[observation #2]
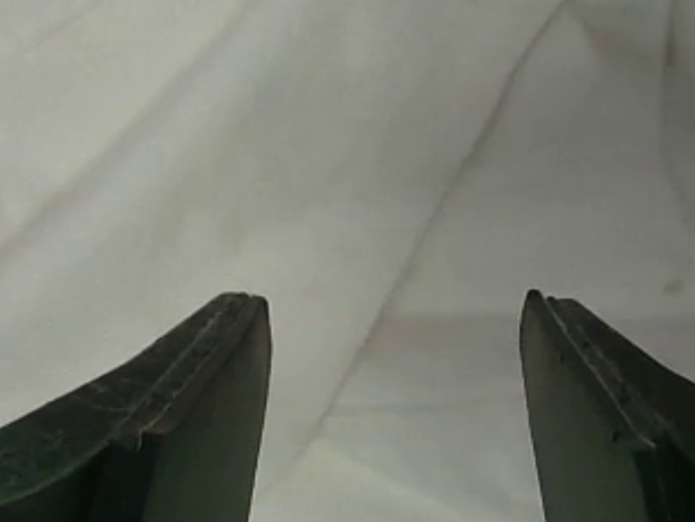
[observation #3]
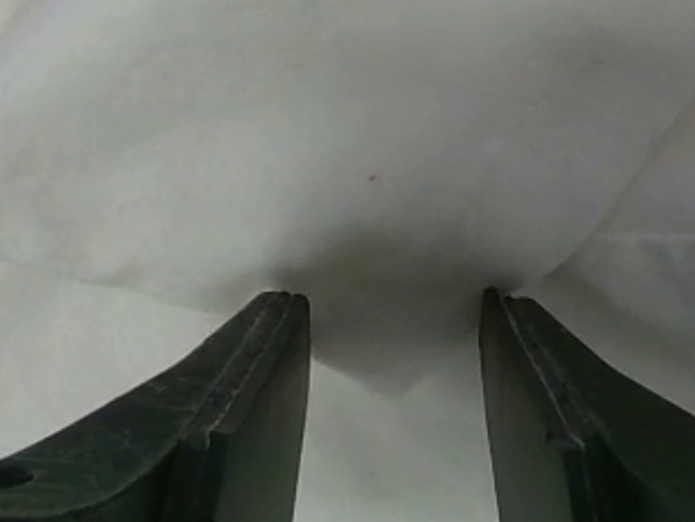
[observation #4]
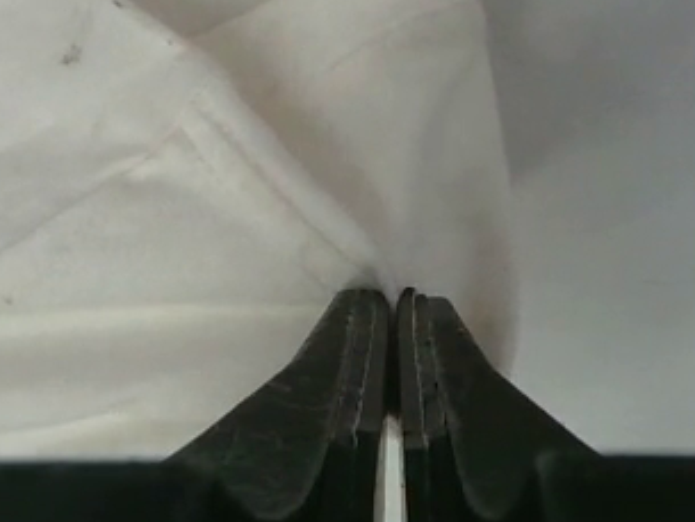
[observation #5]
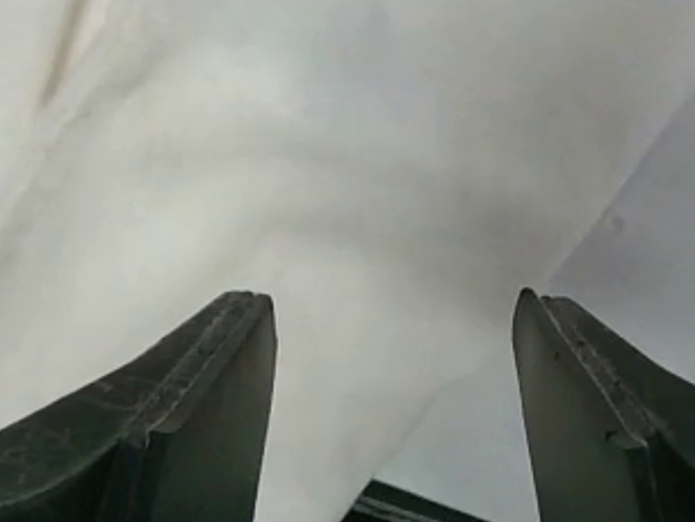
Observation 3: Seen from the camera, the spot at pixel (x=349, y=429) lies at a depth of 181 mm.
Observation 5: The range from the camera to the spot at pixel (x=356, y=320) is 227 mm.
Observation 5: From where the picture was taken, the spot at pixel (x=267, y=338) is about 147 mm away.
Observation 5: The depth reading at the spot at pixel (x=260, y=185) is 214 mm.
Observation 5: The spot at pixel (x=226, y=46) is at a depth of 200 mm.
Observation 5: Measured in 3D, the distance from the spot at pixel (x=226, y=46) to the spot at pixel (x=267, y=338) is 82 mm.
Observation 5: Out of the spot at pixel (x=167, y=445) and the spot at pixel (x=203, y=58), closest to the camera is the spot at pixel (x=167, y=445).
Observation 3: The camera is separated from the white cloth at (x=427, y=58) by 135 mm.
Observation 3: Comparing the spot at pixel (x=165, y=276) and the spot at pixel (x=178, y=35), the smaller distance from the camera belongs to the spot at pixel (x=178, y=35).
